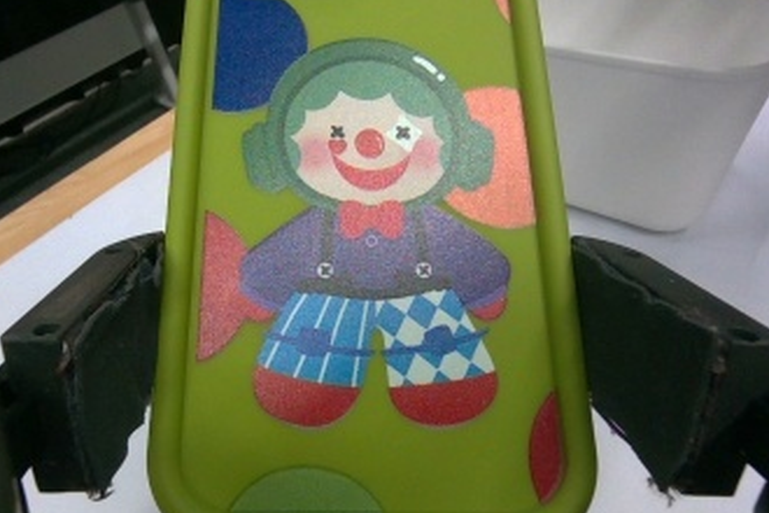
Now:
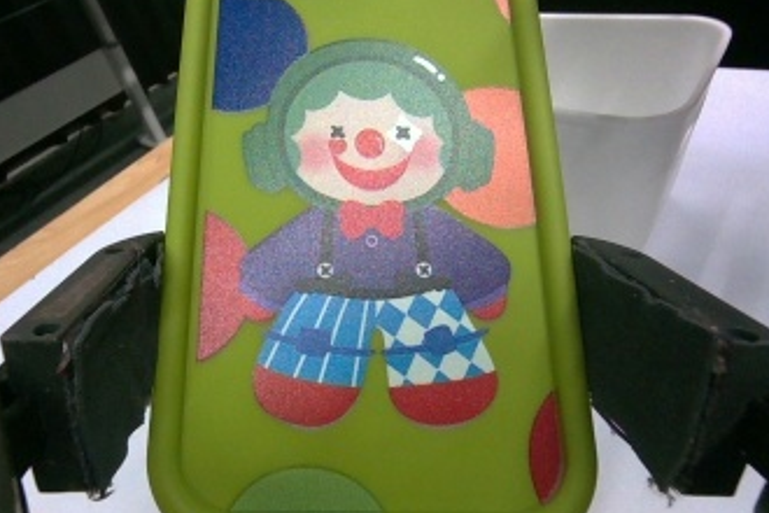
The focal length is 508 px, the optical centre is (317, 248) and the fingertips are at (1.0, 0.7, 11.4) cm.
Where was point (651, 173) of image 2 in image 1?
[729, 131]
